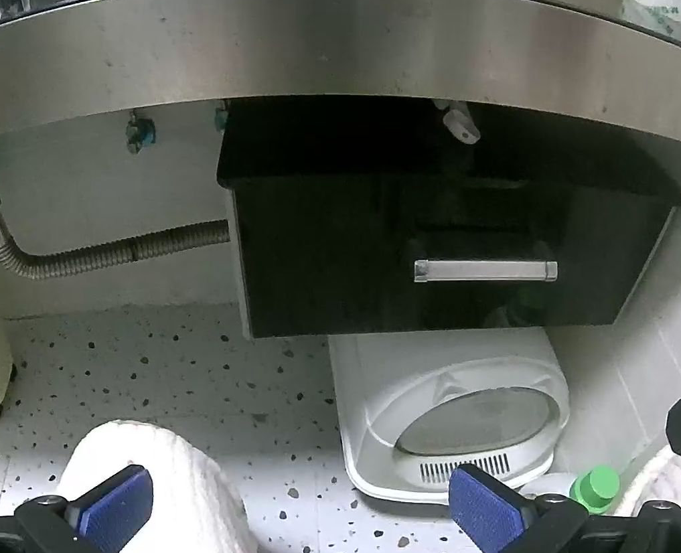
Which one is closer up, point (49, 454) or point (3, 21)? point (3, 21)
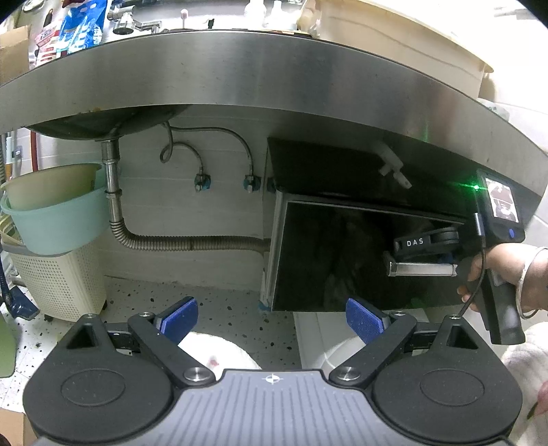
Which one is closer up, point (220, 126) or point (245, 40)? point (245, 40)
